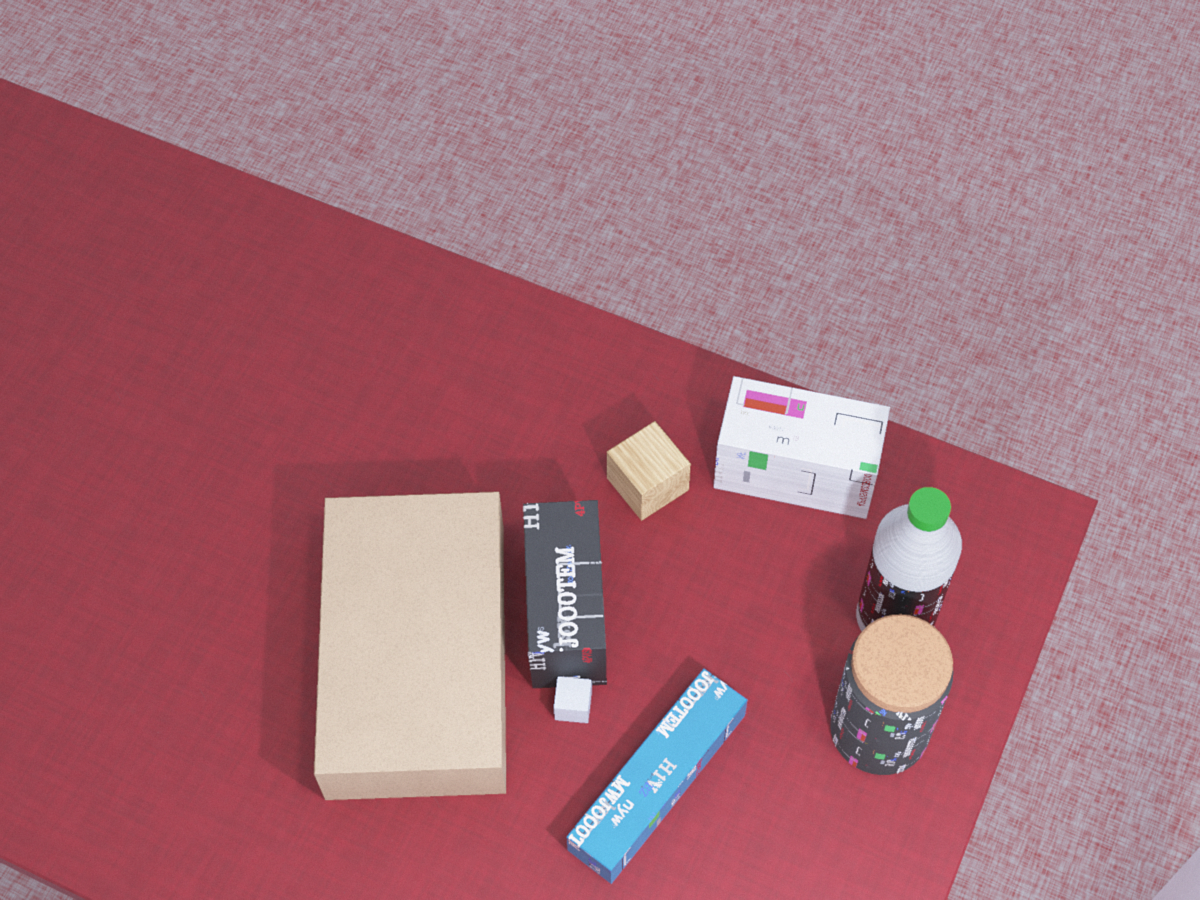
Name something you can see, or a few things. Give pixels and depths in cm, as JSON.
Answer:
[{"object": "box", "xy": [656, 776], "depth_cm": 145.7}]

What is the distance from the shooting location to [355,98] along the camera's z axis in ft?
9.74

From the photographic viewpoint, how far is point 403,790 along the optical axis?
1474 mm

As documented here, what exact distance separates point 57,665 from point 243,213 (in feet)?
1.51

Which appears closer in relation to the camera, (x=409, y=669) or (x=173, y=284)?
(x=409, y=669)

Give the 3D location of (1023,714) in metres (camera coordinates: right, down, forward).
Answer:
(0.551, 0.344, 2.473)

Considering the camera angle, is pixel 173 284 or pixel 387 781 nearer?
pixel 387 781

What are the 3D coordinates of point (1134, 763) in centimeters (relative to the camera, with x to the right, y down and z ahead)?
(68.6, 40.2, 243.9)

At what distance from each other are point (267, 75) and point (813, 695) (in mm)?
1804

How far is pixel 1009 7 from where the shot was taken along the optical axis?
304.2cm

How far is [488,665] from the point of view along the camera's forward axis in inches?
58.00

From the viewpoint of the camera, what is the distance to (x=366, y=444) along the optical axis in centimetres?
164.0

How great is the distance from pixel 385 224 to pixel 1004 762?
3.917 ft

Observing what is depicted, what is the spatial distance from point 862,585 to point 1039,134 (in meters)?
1.58

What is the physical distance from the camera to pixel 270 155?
2918 millimetres

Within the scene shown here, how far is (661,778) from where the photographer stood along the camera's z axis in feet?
4.78

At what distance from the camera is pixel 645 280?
2801mm

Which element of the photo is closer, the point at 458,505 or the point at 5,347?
the point at 458,505
